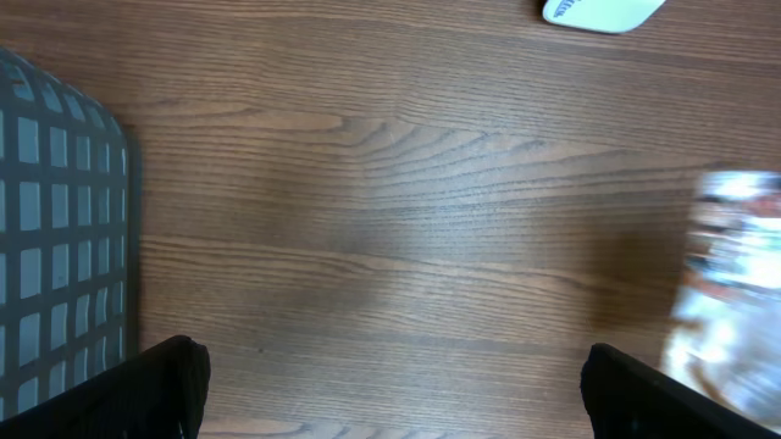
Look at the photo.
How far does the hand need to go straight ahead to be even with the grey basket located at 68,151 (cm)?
16.1 centimetres
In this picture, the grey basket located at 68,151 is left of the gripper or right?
Left
